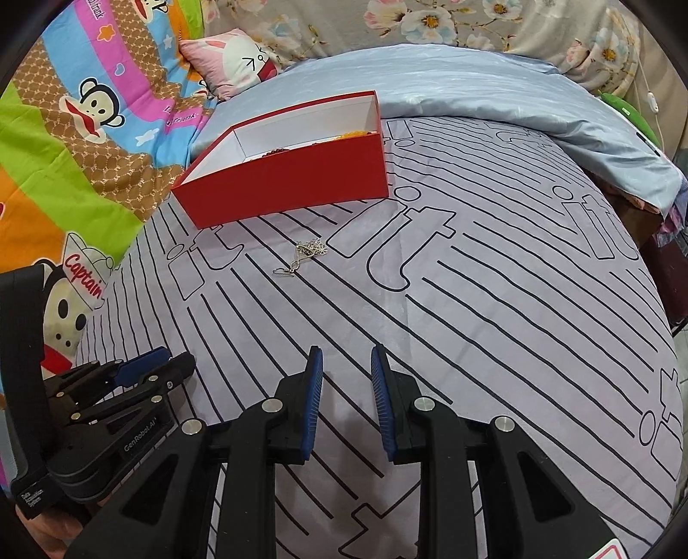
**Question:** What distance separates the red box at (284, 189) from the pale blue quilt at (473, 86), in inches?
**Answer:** 17.9 in

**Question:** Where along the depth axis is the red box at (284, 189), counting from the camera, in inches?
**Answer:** 9.3 in

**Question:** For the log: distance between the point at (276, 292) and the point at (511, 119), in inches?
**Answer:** 17.2 in

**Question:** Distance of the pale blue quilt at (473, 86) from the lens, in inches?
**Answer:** 14.4 in

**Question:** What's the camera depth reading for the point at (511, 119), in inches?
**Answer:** 11.9 in

